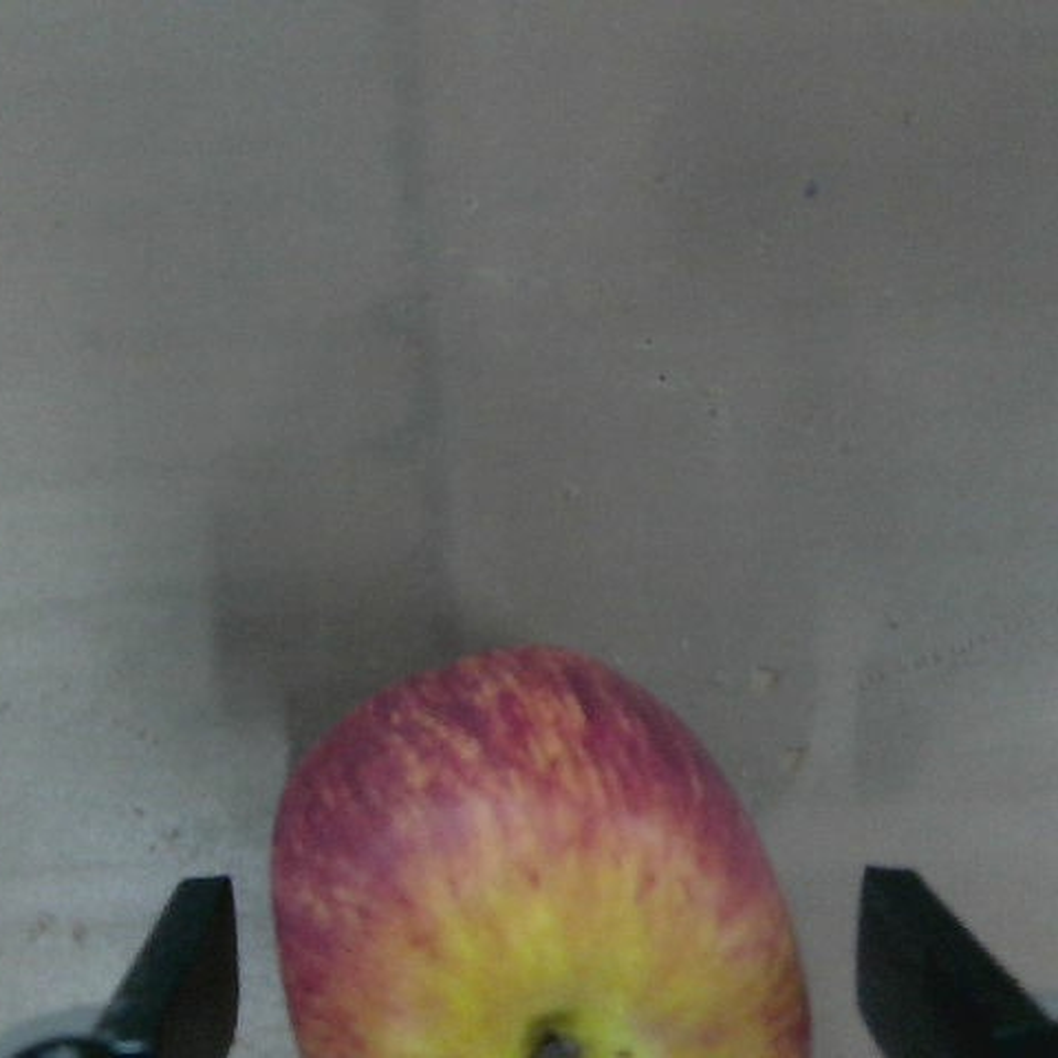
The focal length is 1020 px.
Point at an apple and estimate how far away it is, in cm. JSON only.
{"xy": [521, 869], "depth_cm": 10.5}
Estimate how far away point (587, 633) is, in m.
0.163
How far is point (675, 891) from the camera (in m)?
0.105
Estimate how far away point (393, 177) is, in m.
0.155
